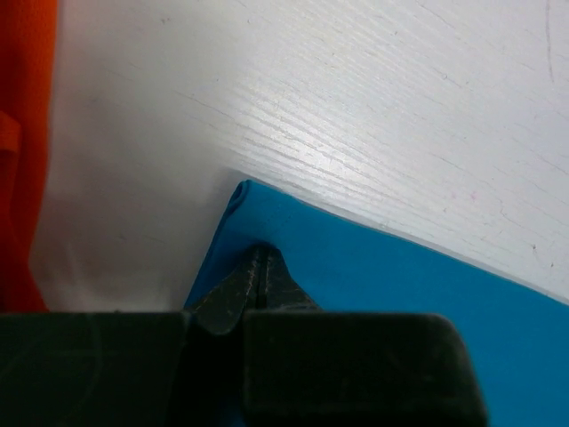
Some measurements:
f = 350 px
what's the real distance the spot at pixel x=343, y=212 to the spot at pixel x=89, y=124
Answer: roughly 0.105 metres
distance camera the teal cloth at x=400, y=276
Answer: I'd say 0.165 metres.
Estimate, in the real 3D scene, the distance from the teal cloth at x=400, y=276 to the spot at pixel x=173, y=262.
Answer: About 0.104 metres, straight-line.
What's the 3D distance the spot at pixel x=418, y=286 to the spot at pixel x=220, y=89?
Answer: Roughly 0.127 metres in a straight line.
